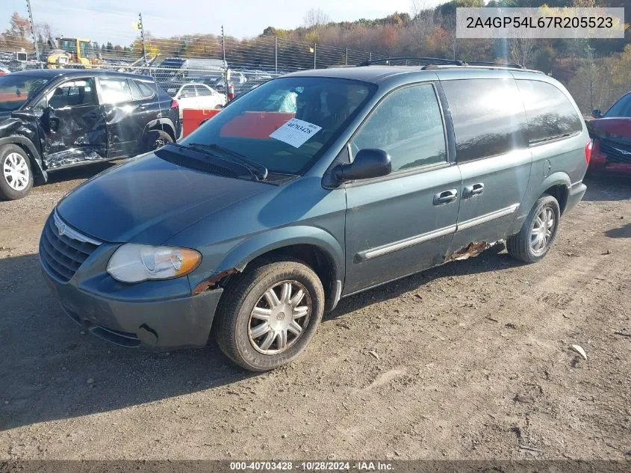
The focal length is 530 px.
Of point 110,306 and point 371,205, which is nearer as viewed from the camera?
point 110,306

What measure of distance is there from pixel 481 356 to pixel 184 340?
6.67ft

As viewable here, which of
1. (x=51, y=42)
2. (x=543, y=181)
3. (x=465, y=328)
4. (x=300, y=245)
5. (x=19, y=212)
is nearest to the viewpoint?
(x=300, y=245)

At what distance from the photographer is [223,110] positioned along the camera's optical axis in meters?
4.52

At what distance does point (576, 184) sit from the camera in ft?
18.3

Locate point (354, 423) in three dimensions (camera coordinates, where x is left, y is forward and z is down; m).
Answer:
(-0.22, 2.95, 1.03)

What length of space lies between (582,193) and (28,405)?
5.46 meters

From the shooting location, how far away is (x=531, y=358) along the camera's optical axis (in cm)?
372

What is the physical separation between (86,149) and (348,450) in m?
6.76

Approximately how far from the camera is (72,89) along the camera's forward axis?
784cm

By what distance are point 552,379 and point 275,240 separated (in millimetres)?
2019

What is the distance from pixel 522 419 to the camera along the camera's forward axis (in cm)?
306

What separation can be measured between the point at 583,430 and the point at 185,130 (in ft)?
31.0

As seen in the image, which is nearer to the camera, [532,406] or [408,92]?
[532,406]

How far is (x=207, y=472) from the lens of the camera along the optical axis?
255 centimetres

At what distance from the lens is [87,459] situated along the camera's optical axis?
102 inches

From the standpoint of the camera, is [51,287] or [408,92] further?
[408,92]

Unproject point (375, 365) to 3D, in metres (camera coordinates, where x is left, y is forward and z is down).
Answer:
(-0.40, 3.54, 0.85)

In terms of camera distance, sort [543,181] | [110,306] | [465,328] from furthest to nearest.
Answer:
[543,181], [465,328], [110,306]

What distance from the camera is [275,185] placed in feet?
10.8

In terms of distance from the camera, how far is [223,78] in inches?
717

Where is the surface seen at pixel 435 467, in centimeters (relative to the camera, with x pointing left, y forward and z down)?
(-60, 268, 116)

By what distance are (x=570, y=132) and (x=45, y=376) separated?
200 inches
